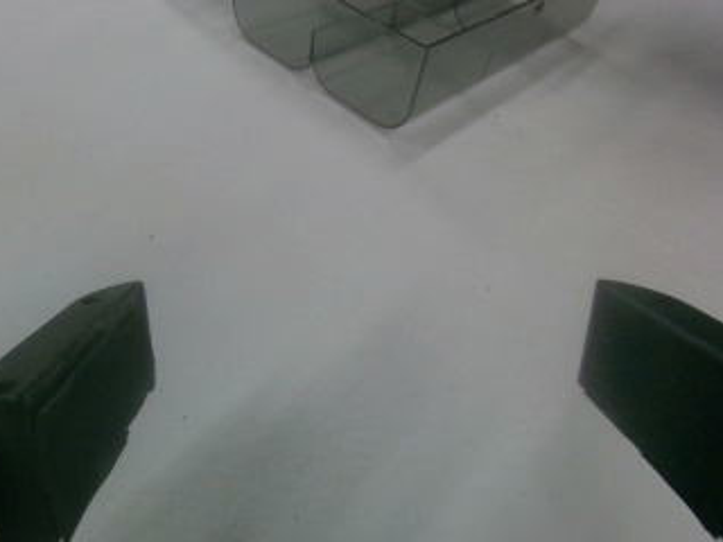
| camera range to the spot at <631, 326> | 83 millimetres |
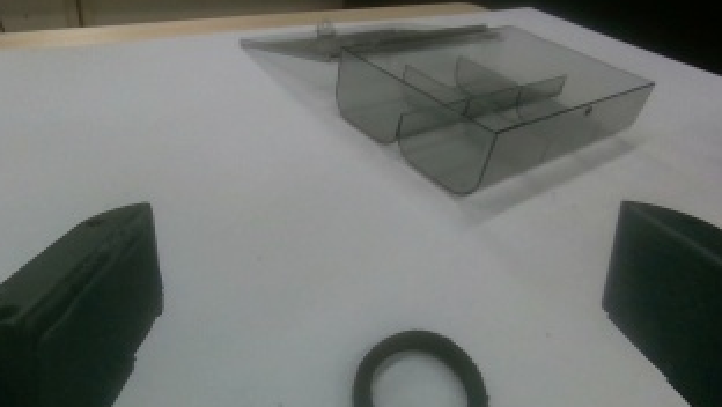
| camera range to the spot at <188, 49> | 388 millimetres |
